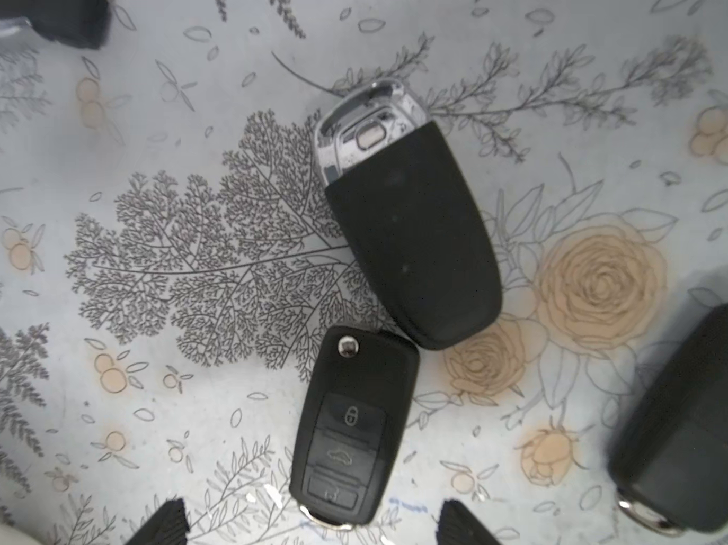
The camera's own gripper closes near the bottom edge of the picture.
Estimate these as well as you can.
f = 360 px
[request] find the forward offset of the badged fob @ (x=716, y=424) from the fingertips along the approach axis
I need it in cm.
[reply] 1.8
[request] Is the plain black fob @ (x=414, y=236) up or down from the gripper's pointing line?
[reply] up
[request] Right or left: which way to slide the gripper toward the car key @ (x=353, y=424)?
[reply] right
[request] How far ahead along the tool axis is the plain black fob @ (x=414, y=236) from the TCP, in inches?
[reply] 1.8
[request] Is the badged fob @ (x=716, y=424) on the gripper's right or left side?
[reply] right
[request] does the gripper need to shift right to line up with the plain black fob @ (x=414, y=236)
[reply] Yes
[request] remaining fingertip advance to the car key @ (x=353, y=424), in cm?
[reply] 2.7
